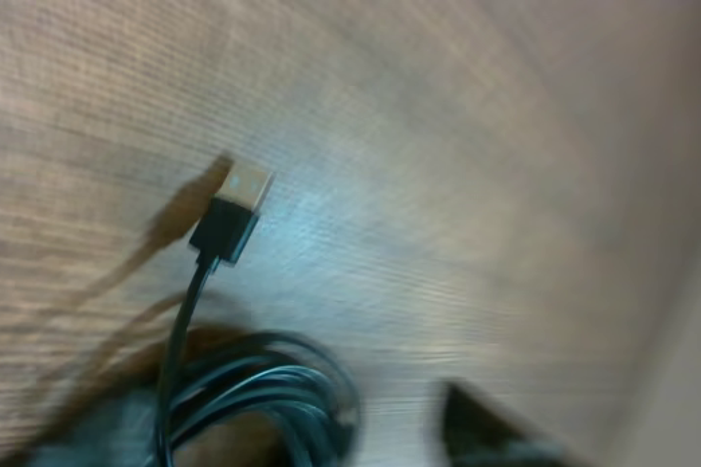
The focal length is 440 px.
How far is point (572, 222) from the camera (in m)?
0.31
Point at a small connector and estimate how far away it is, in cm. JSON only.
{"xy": [227, 223], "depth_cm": 12.3}
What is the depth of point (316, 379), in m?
0.16
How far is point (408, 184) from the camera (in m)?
0.19
